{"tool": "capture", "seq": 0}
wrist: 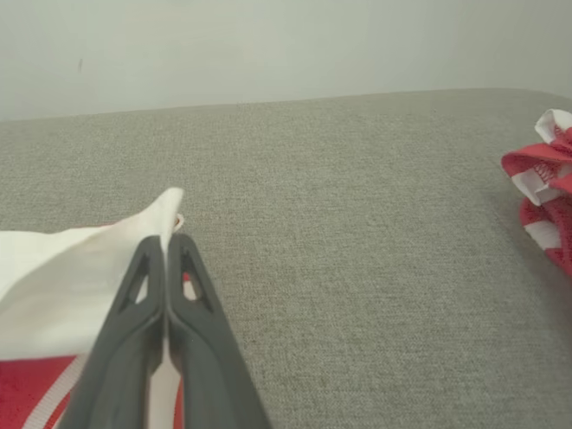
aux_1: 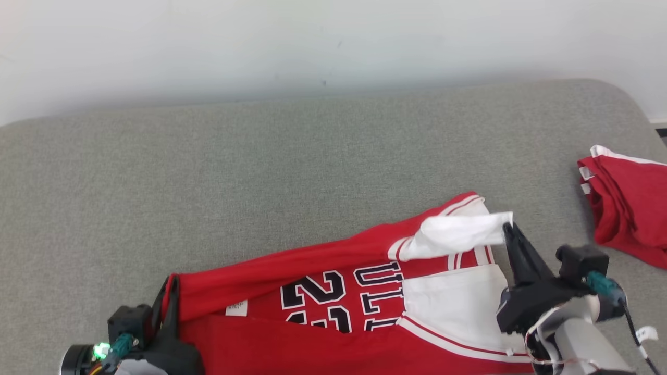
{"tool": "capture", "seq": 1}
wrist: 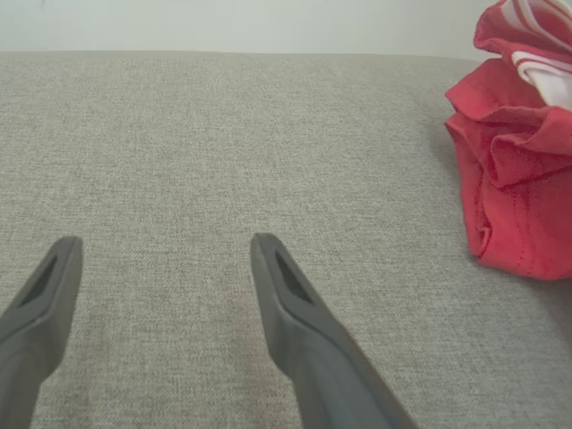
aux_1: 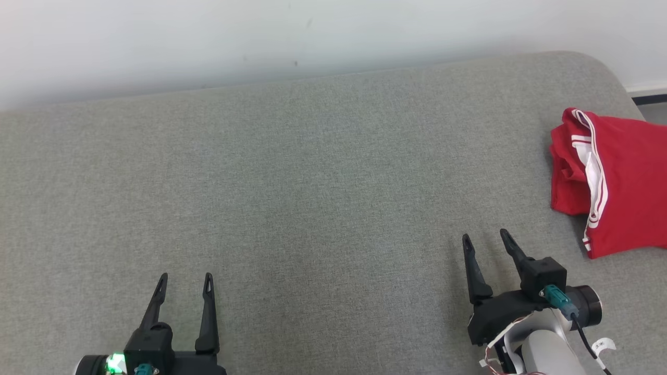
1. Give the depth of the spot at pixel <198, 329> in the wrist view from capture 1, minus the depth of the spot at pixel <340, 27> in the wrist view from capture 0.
-14.6 inches.
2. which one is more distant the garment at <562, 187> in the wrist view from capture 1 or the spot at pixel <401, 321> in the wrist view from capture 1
The garment at <562, 187> in the wrist view from capture 1.
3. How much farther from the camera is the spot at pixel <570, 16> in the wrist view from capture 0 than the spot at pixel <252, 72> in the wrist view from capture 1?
8.8 inches.
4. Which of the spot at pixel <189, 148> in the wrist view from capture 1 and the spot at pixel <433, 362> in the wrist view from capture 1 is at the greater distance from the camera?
The spot at pixel <189, 148> in the wrist view from capture 1.
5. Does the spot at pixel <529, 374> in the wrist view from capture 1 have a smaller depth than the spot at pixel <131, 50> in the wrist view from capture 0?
Yes.
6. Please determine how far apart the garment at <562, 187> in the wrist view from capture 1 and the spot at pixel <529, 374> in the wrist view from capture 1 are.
3.3 inches.
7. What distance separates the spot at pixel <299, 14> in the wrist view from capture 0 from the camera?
19.6 inches.
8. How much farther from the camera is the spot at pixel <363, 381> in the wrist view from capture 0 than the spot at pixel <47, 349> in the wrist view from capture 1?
3.5 inches.
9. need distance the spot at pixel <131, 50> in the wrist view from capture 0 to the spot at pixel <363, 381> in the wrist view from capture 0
18.1 inches.
